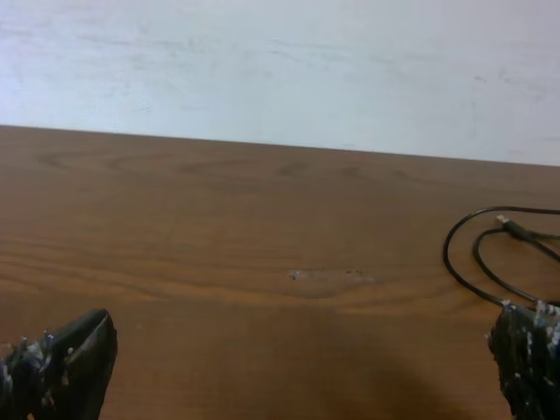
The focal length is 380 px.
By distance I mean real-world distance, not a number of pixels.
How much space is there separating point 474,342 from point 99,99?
1.928 feet

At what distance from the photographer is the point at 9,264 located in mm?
352

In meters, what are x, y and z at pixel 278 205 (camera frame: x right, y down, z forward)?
(-0.001, -0.005, 0.460)

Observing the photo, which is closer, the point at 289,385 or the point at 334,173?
the point at 289,385

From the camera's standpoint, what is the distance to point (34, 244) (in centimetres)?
37.8

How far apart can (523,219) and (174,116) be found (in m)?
0.52

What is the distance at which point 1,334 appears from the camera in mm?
289

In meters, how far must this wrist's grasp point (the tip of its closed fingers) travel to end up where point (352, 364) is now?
0.21

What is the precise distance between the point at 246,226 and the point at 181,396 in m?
0.20

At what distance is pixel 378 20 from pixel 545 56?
0.25 meters

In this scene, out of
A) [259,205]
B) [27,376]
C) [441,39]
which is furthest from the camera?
[441,39]

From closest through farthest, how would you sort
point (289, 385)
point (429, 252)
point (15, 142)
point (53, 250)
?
1. point (289, 385)
2. point (53, 250)
3. point (429, 252)
4. point (15, 142)

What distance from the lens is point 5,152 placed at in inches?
21.12

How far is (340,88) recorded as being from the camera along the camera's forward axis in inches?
22.17

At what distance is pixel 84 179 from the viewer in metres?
0.49

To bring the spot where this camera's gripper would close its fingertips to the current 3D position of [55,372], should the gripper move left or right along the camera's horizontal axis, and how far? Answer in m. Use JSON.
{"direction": "left", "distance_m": 0.047}

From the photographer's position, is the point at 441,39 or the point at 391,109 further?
the point at 391,109

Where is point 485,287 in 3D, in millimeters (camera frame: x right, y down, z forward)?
(200, 75, 357)

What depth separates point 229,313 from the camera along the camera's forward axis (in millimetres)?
316

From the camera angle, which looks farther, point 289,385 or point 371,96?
point 371,96

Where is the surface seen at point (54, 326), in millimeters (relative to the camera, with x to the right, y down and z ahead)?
(-173, 89, 297)

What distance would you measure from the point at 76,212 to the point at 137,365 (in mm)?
223

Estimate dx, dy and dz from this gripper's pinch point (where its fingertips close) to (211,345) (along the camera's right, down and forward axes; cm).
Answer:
(-5.5, 6.8, 19.4)

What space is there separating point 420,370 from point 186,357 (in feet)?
0.57

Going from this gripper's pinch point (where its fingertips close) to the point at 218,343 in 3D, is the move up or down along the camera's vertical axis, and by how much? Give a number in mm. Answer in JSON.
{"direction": "down", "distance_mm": 67}

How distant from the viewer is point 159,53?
0.55m

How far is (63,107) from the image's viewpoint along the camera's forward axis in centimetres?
59.6
